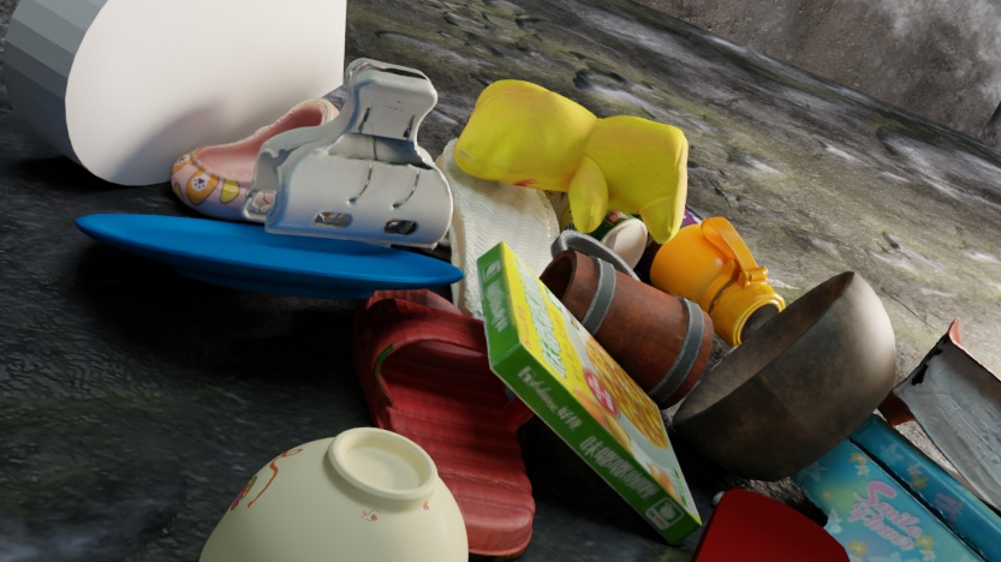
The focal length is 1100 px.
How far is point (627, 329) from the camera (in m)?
0.737
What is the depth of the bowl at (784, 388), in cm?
74.3
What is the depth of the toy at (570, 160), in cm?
90.6
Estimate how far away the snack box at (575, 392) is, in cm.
66.1
